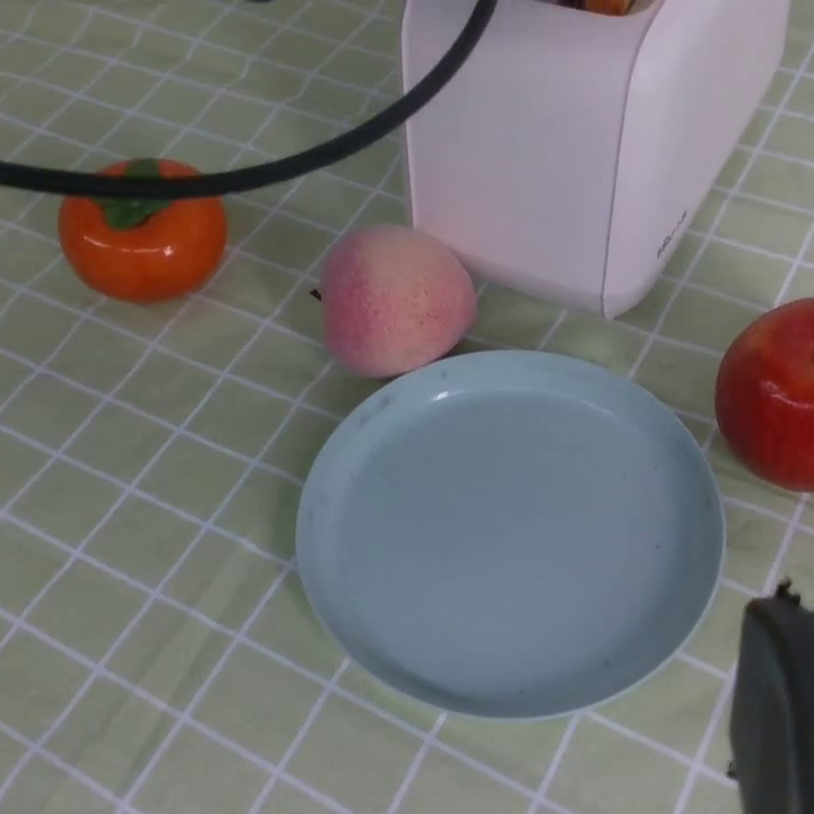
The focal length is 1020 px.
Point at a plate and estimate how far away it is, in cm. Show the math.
Location: (510, 531)
Endpoints: (296, 521), (723, 546)
Apparent size = √((723 − 296)² + (546 − 521)²) = 428 px
Actual size ≈ 18.6 cm
Distance from the camera = focal length × actual size / apparent size = 1020 × 18.6 / 428 = 44.3 cm
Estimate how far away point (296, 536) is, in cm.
45.8
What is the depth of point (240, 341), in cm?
55.9
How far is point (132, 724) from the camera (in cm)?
43.3
